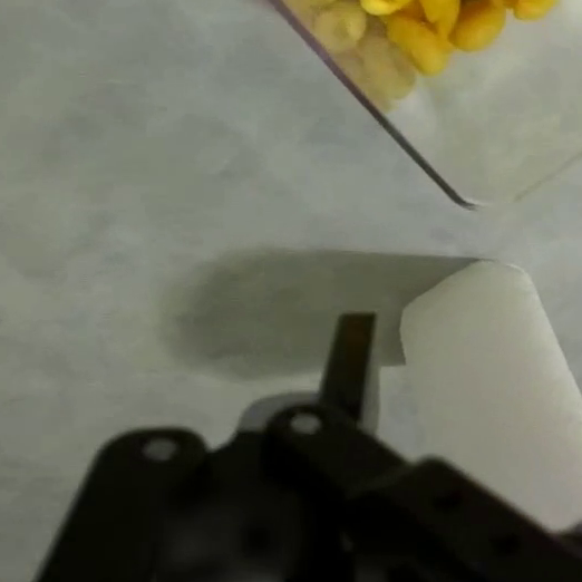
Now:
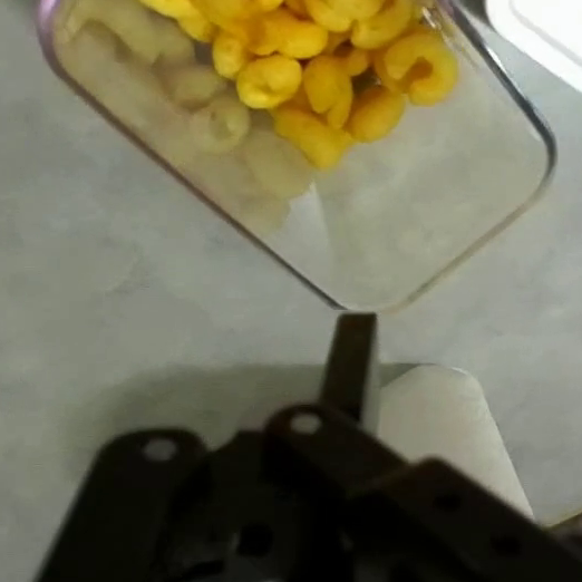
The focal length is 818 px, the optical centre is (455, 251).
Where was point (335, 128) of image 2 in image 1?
[442, 37]
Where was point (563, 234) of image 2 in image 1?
out of view
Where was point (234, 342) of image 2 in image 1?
[319, 229]
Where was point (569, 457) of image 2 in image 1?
out of view
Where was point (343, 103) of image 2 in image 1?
[452, 14]
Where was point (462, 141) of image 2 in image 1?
[553, 55]
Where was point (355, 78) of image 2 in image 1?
out of view
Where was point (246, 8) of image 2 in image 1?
out of view
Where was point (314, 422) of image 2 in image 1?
on the gripper
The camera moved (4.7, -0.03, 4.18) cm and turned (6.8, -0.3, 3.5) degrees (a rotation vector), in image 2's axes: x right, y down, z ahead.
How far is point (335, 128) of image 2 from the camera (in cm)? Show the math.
Match in image 1: (442, 37)
Lens distortion: small
Without the rotation = (442, 37) rotated by (-6.8, 0.3, -3.5) degrees = (437, 139)
Disparity in x = 437 - 335 = 102 px
Pixels from centre = 437 - 455 = -18 px
Depth = (focal length * move right - pixels from centre * move ahead) / disparity = (818 * 4.7 - (-18) * 4.18) / 102 = (3844.6 - (-75.24)) / 102 = 3919.84 / 102 = 38.4 cm
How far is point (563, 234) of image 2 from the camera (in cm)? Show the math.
Match in image 1: out of view, so can't triangulate
Estimated depth: about 50.3 cm
